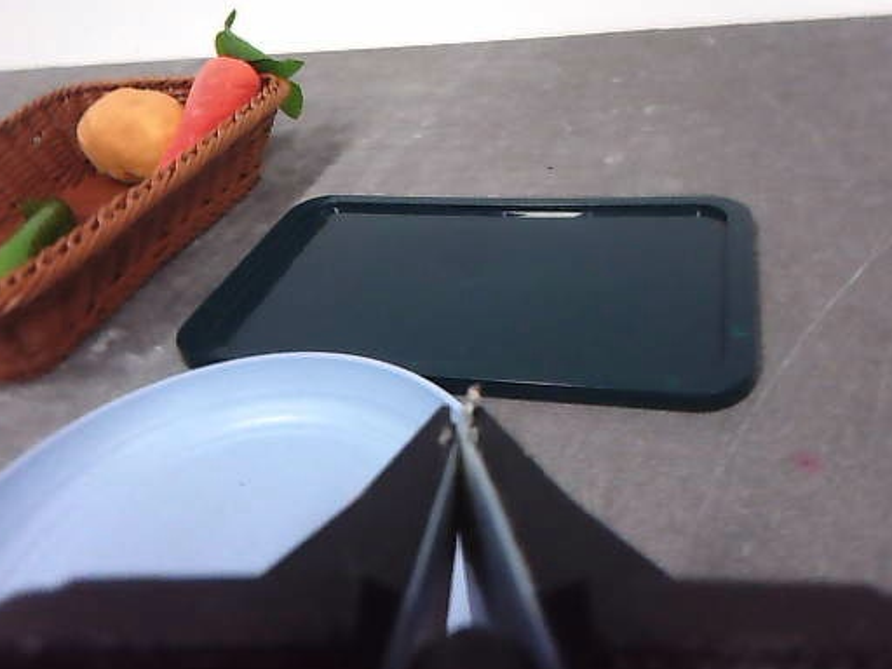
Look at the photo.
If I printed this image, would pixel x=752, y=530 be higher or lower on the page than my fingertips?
lower
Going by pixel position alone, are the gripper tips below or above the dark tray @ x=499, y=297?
below
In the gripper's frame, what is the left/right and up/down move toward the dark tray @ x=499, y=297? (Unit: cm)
right by 2.0, then down by 7.5
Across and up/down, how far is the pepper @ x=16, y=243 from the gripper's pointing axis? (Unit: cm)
left by 22.9, then down by 6.1
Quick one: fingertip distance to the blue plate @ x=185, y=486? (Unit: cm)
21.1
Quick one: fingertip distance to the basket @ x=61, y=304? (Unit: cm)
29.9
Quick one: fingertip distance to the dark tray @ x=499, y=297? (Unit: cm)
24.6
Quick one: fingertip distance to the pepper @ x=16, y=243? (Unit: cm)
36.2
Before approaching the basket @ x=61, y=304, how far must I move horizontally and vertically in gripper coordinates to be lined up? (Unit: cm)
left by 18.5, then down by 7.4
